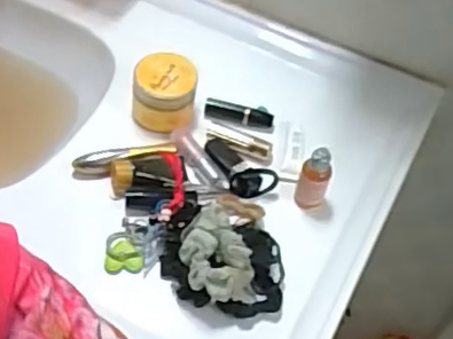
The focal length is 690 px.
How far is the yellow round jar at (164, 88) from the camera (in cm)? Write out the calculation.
Opposite edges: (164, 52), (164, 135)
Physical size ≈ 9.1 cm
Size in the image = 135 - 52 = 83 px
Distance from the camera = focal length × physical size / size in the image = 690 × 9.1 / 83 = 75.7 cm
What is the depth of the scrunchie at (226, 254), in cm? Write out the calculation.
Opposite edges: (213, 201), (213, 304)
Physical size ≈ 9.7 cm
Size in the image = 304 - 201 = 103 px
Distance from the camera = focal length × physical size / size in the image = 690 × 9.7 / 103 = 65.0 cm
